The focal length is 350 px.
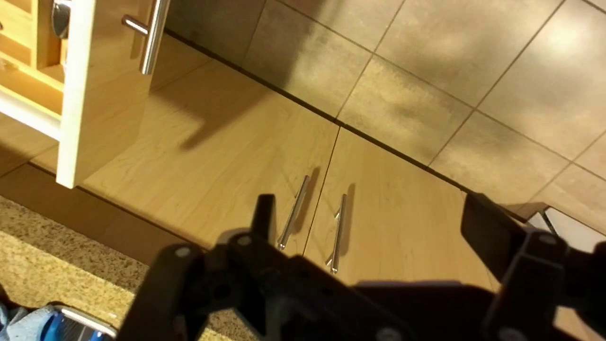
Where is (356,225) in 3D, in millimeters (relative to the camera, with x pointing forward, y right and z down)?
(692, 102, 108)

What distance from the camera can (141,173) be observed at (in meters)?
0.552

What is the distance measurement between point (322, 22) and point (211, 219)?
699 millimetres

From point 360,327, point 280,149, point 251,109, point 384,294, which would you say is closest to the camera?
point 360,327

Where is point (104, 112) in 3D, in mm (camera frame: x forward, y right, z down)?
(370, -214, -62)

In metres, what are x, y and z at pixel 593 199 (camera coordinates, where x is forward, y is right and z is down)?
(1.094, 0.906, 0.088)

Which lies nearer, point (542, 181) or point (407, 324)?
point (407, 324)

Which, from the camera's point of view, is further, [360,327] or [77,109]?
[77,109]

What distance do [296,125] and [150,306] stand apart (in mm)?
833

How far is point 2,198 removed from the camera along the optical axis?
394 millimetres

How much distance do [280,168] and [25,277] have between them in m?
0.444

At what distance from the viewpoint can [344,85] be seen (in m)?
1.067

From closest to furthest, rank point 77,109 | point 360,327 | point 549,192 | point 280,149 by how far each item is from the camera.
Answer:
point 360,327
point 77,109
point 280,149
point 549,192

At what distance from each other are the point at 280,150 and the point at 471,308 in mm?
703

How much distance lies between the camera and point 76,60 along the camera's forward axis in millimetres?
302

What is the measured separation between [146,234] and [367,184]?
0.517 m

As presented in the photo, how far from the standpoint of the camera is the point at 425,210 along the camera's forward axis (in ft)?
2.820

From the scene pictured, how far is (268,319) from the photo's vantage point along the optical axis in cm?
9.8

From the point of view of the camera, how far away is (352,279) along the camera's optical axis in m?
0.574

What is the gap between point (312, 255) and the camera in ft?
1.901

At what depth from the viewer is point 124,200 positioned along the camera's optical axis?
1.641 ft

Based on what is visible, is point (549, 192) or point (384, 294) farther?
point (549, 192)

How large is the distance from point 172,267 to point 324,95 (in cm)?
103.4
